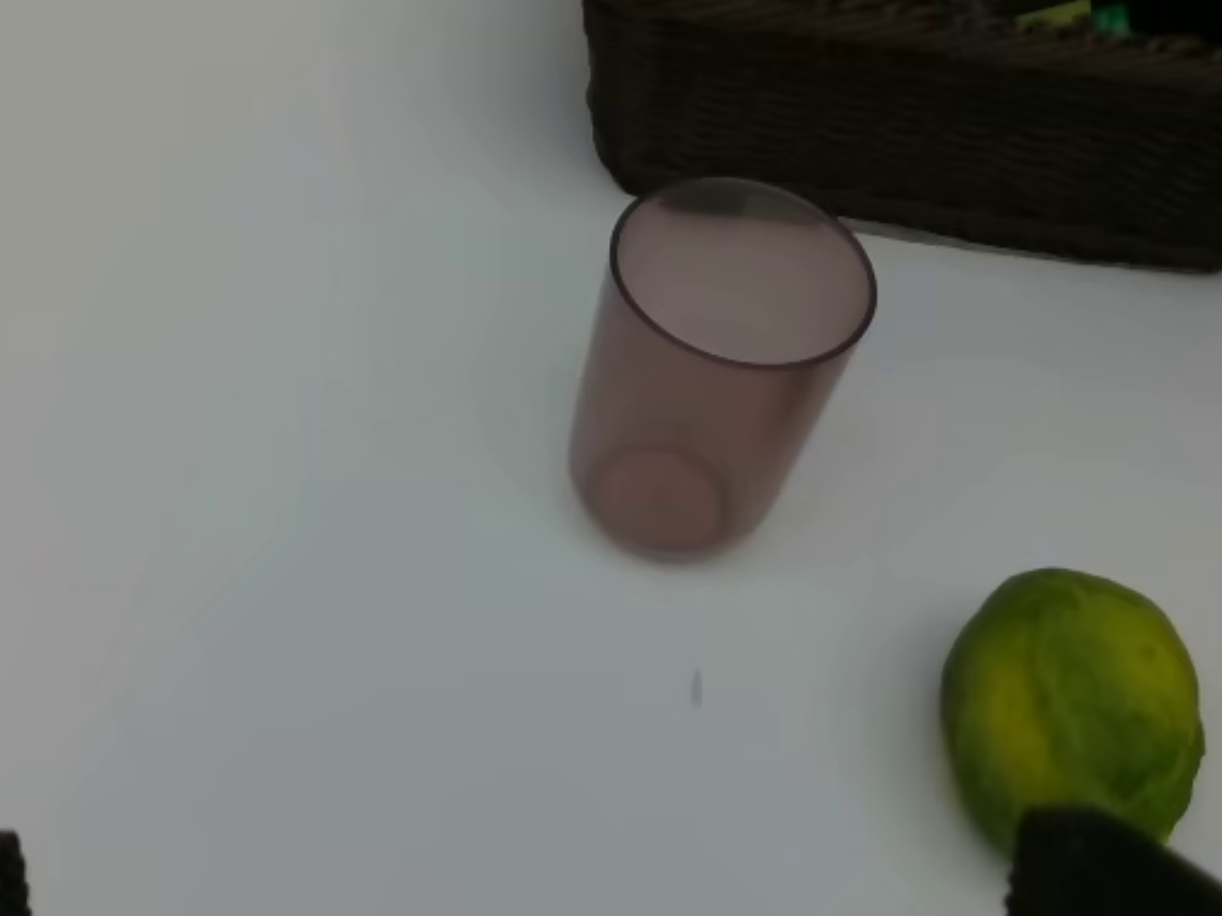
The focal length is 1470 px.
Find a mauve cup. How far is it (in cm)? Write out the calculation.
Position in the image: (737, 304)
Endpoints: (684, 557), (761, 186)
Apparent size = sqrt((761 - 684)**2 + (557 - 186)**2) = 379 px
Actual size ~ 10.7 cm
Depth = focal length * actual size / apparent size = 1470 * 10.7 / 379 = 41.5 cm
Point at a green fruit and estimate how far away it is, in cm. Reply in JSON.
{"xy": [1070, 681], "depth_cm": 36.3}
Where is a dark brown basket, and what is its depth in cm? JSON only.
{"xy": [822, 54], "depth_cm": 45.8}
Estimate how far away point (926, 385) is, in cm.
48.9
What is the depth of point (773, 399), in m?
0.363
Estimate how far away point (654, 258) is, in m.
0.391
